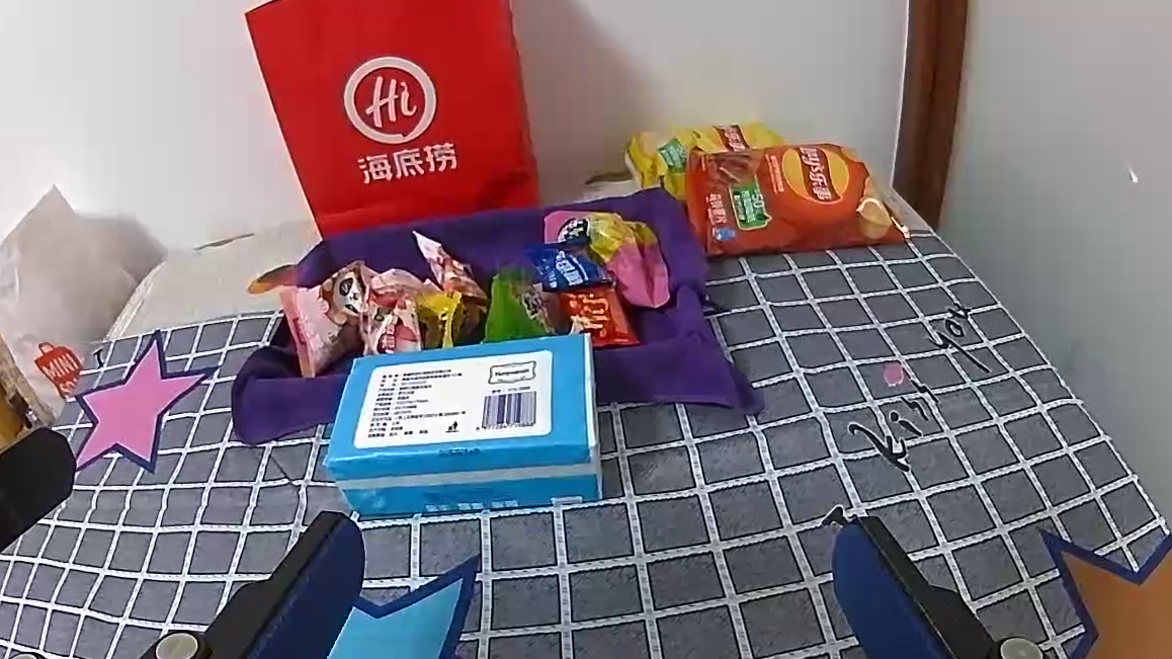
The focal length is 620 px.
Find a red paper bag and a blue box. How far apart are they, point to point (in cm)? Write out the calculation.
Red paper bag: pixel (387, 68), depth ≈ 47.4 cm
Blue box: pixel (472, 425), depth ≈ 33.3 cm
Difference across the image ≈ 30.4 cm
Depth difference = 47.4 - 33.3 = 14.1 cm
Distance = √(difference across the image² + depth difference²) = √(30.4² + 14.1²) = 33.5 cm
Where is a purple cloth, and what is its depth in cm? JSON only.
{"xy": [679, 360], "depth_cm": 39.7}
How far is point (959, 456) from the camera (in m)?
0.34
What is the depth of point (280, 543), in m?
0.34
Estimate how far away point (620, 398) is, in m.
0.41
